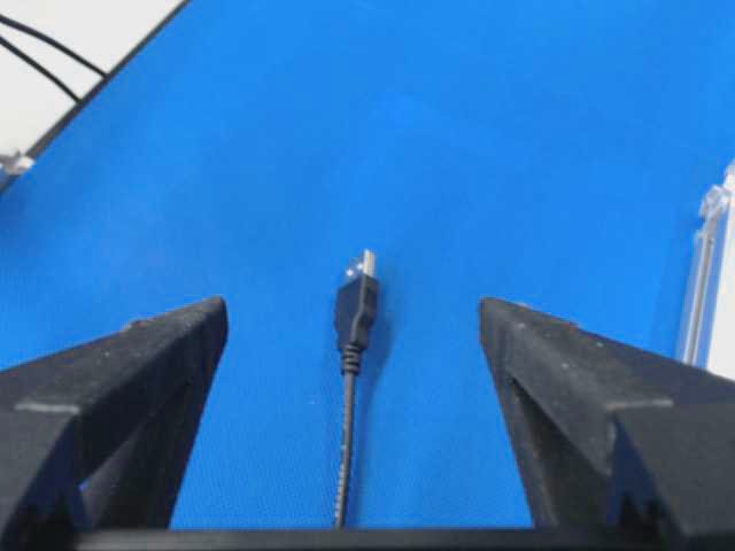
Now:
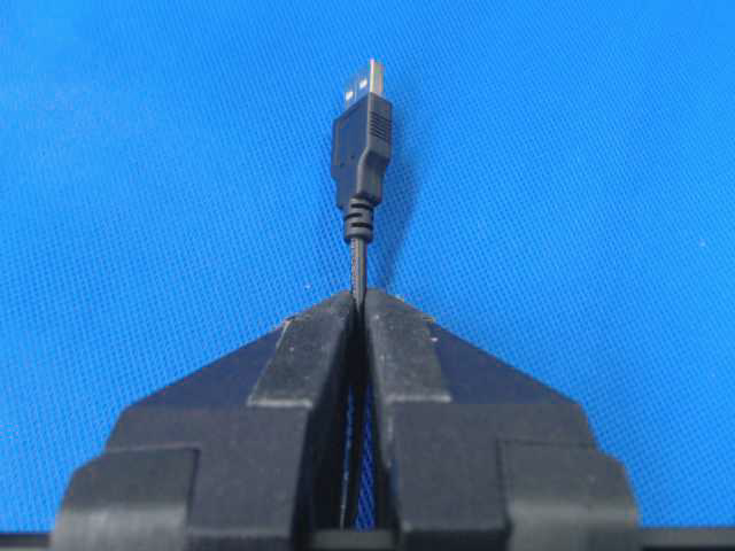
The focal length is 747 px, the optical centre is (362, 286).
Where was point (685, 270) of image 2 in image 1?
hidden
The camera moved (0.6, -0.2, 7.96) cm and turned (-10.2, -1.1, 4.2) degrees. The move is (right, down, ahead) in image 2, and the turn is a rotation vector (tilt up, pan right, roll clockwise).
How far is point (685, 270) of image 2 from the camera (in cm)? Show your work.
Same point in image 1: hidden, so can't triangulate
Estimated depth ≈ 18.3 cm
